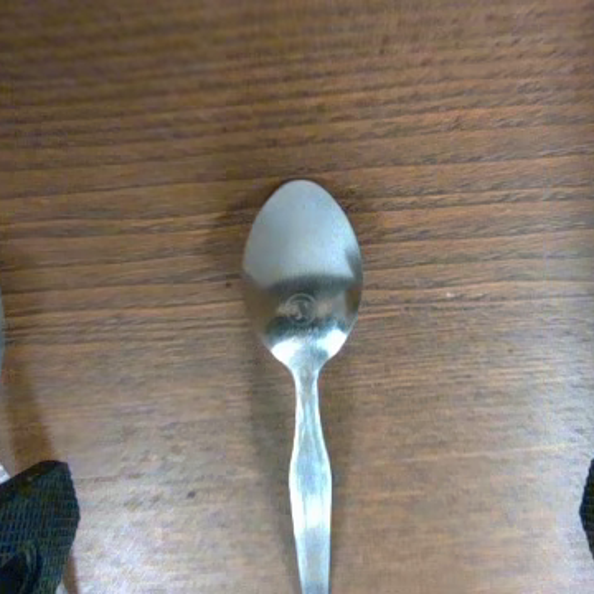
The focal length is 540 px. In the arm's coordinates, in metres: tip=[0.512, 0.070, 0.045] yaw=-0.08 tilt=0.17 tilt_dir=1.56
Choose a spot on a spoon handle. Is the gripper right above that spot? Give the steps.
Spoon handle: at (311, 471)
Going straight down, the gripper lands at: (331, 373)
Error right in the image ~ -0.006 m
Error up in the image ~ -0.028 m
Image right, in the arm's axes = (cos(yaw), sin(yaw)) = (cos(-0.08), sin(-0.08)) = (0.997, -0.080)
Image up, in the arm's axes = (-sin(yaw), cos(yaw)) = (0.080, 0.997)
Move = error right * image right + error up * image up = -0.006 * (0.997, -0.080) + (-0.028) * (0.080, 0.997) = (-0.008, -0.027) m
New position = tip + move = (0.512, 0.070) + (-0.008, -0.027) = (0.504, 0.043) m
Distance to move = sqrt((-0.008)**2 + (-0.027)**2) = 0.028 m
Lined up (within 0.02 m)? 0.028 >= 0.02, so no
